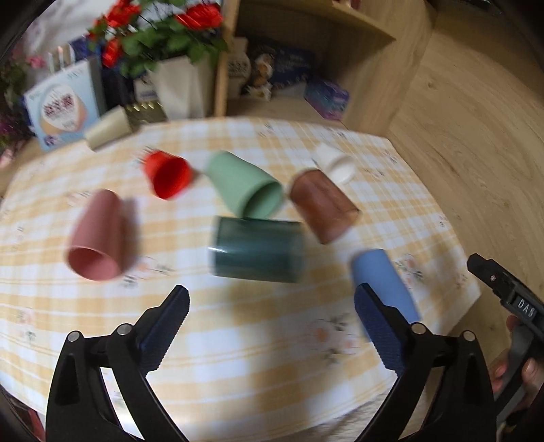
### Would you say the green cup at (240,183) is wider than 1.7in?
Yep.

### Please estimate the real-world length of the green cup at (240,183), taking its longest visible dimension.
Approx. 5in.

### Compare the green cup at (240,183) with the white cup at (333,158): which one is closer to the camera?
The green cup.

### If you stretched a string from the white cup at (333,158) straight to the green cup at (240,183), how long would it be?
Approx. 7in.

